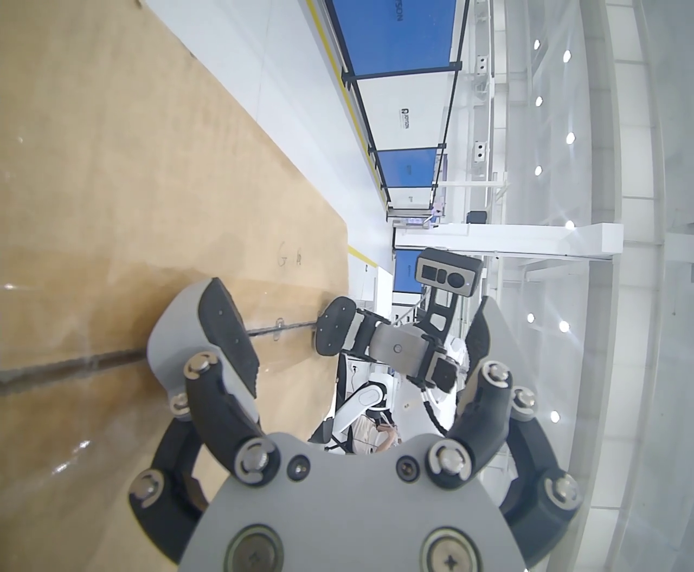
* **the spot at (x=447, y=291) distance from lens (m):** 0.280
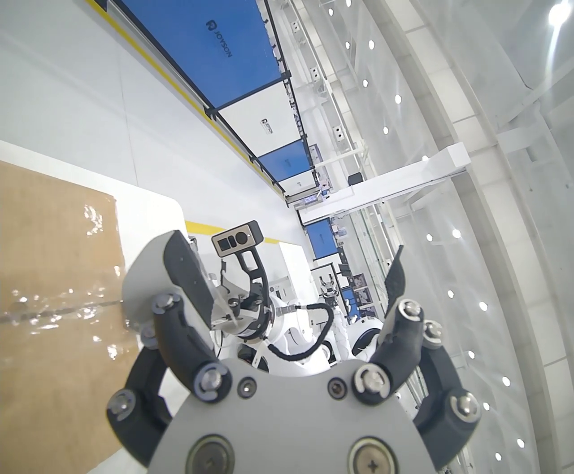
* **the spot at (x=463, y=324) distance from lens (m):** 5.567
